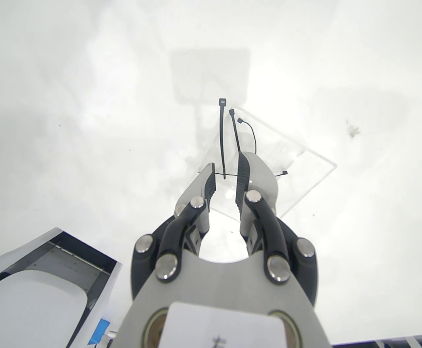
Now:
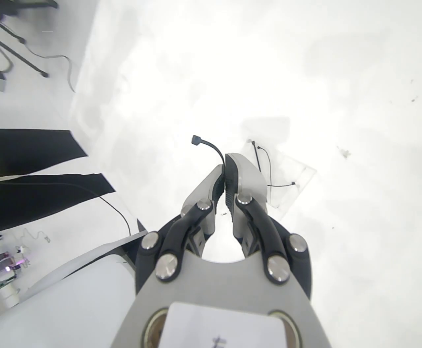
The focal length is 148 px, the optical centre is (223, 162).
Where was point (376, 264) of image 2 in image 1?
[346, 240]
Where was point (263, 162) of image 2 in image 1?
[245, 139]
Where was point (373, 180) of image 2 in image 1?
[373, 164]
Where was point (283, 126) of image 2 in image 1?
[281, 85]
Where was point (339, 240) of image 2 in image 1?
[318, 224]
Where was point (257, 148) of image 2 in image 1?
[238, 121]
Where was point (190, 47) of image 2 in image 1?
out of view
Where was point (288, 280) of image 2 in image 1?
on the gripper
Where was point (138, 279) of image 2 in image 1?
on the gripper
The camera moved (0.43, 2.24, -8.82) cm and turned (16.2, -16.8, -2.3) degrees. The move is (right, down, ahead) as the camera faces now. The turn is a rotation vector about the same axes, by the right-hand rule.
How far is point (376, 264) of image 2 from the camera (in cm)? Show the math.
Same point in image 1: (346, 240)
Lens distortion: small
Corrected for the turn = (346, 240) rotated by (-16.2, 16.8, 2.3) degrees = (509, 379)
Shift in x = 509 − 376 = 133 px
Pixels from centre = 509 − 223 = 286 px
Depth = (focal length × move right − pixels from centre × move ahead) / shift = (148 × 0.43 − 286 × (-8.82)) / 133 = (63.64 − (-2522.52)) / 133 = 2586.16 / 133 = 19.4 cm
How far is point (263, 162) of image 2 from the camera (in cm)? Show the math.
Same point in image 1: (245, 139)
Lens distortion: small
Corrected for the turn = (245, 139) rotated by (-16.2, 16.8, 2.3) degrees = (293, 183)
Shift in x = 293 − 263 = 30 px
Pixels from centre = 293 − 223 = 70 px
Depth = (focal length × move right − pixels from centre × move ahead) / shift = (148 × 0.43 − 70 × (-8.82)) / 30 = (63.64 − (-617.4)) / 30 = 681.04 / 30 = 22.7 cm
